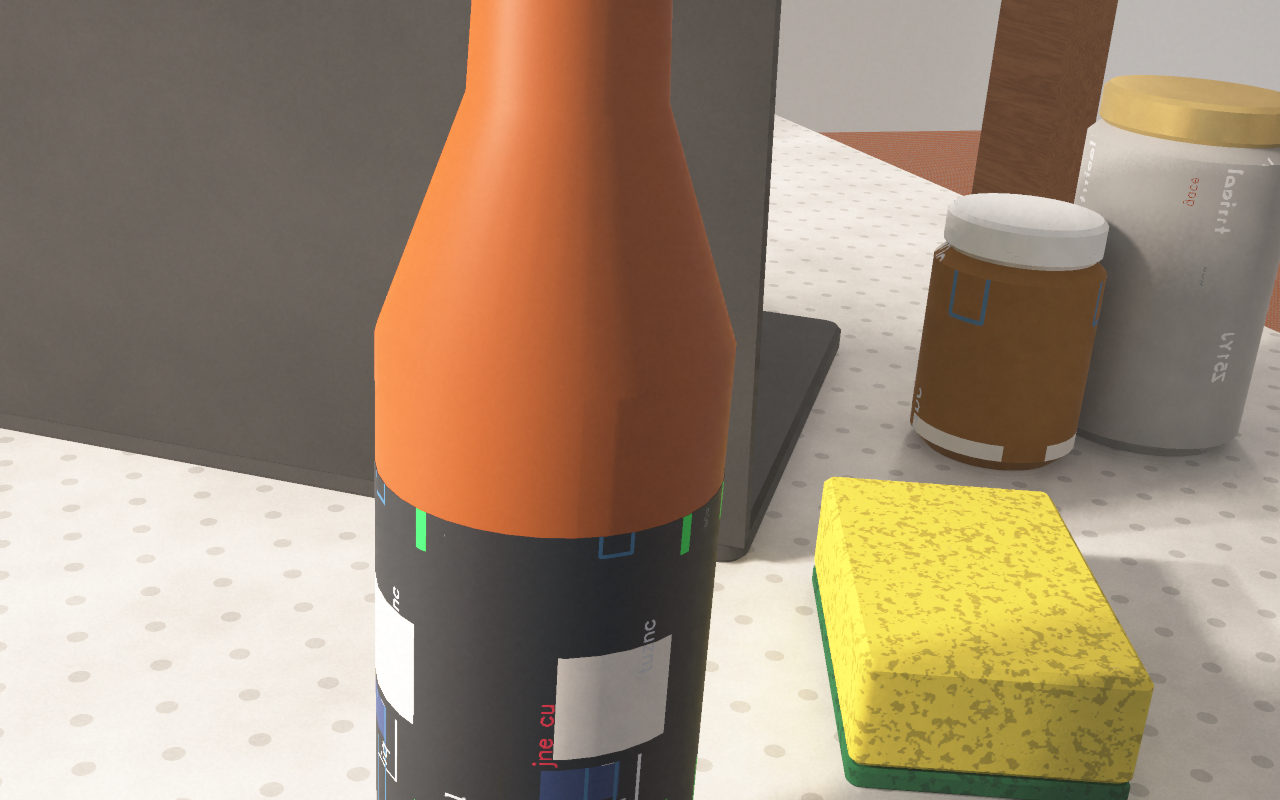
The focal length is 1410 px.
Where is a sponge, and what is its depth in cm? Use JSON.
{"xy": [972, 646], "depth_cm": 34.6}
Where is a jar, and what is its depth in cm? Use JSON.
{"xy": [1009, 330], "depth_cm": 51.3}
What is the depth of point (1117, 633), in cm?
35.7
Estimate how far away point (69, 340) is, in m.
0.48
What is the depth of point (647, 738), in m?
0.24
